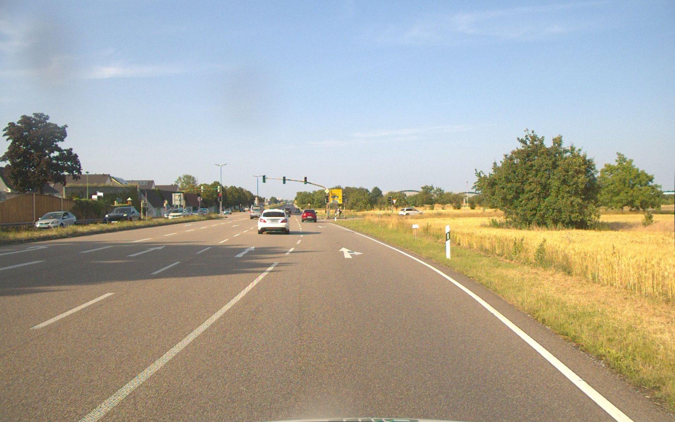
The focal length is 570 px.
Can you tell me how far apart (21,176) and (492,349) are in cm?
6656

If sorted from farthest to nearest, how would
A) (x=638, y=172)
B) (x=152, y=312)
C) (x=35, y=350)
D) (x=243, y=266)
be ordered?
(x=638, y=172)
(x=243, y=266)
(x=152, y=312)
(x=35, y=350)

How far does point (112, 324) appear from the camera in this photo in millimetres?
7421

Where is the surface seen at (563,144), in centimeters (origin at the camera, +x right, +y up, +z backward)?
(1256, 341, -3237)

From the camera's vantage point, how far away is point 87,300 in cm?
934

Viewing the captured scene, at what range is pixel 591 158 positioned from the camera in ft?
110

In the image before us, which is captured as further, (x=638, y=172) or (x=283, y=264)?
(x=638, y=172)

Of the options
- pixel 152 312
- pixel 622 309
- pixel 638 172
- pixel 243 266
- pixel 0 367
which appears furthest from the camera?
pixel 638 172

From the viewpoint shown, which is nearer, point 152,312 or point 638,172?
point 152,312

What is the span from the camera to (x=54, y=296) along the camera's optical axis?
31.6 feet

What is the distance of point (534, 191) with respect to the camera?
32.0 m

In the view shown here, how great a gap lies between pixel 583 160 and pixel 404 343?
2988cm

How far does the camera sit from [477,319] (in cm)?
809

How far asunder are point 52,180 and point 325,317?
62.4 meters

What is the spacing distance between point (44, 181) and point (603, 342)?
216 feet

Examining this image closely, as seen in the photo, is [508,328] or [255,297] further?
[255,297]

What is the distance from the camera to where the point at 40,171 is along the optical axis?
61.2m

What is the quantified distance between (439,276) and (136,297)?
6699mm

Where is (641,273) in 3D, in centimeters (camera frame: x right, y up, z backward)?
(602, -128, -1148)

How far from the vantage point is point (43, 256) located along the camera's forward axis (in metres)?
17.0

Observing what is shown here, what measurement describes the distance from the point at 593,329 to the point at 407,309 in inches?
104

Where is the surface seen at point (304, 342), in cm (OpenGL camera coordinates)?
(-44, -148, -653)

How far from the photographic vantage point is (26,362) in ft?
18.0
